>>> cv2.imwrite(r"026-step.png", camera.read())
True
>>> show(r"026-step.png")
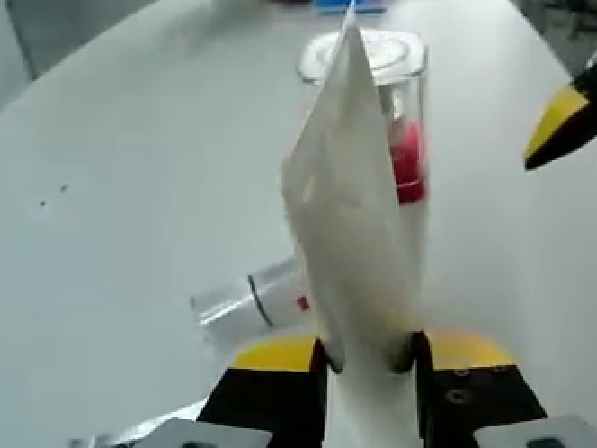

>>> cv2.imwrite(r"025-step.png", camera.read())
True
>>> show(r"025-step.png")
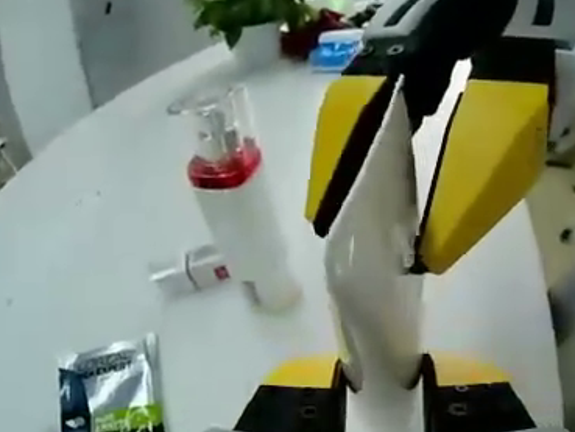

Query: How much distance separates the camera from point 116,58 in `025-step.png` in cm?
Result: 252.0 cm
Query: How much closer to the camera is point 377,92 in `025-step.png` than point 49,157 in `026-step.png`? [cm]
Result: 36.4 cm
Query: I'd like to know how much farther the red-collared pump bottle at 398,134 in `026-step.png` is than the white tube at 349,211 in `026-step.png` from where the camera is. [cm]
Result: 4.3 cm
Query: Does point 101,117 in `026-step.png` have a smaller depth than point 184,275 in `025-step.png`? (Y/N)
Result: N
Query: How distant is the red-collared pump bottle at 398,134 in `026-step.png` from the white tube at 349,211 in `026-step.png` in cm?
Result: 5.5 cm
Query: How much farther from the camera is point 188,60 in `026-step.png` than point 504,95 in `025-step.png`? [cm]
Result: 53.0 cm
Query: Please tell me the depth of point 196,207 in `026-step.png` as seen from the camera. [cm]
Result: 32.5 cm
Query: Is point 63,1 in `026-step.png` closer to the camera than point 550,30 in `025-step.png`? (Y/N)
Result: N
